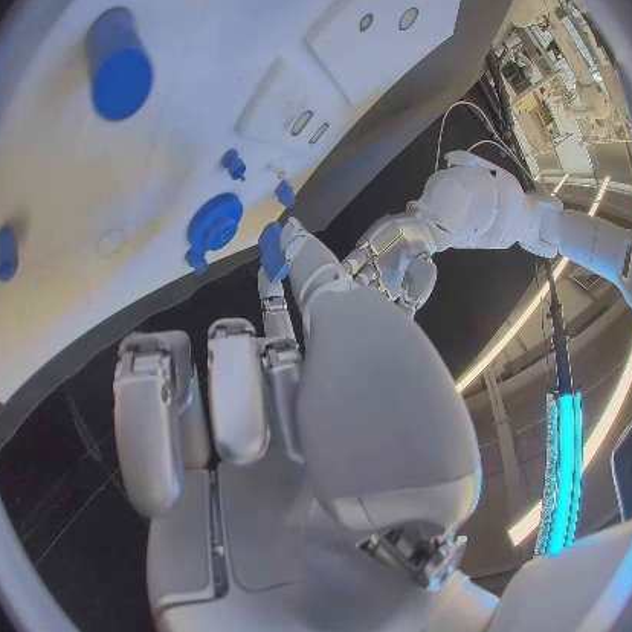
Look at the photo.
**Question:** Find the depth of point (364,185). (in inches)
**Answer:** Approx. 23.6 inches

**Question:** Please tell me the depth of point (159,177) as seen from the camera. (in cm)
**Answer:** Approx. 9.8 centimeters

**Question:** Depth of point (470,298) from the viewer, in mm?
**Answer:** Approx. 944 millimeters

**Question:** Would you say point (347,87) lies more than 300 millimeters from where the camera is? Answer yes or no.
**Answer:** No

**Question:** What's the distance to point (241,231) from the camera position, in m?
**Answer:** Approx. 0.263 meters

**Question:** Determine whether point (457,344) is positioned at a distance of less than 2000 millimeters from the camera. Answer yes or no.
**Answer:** Yes

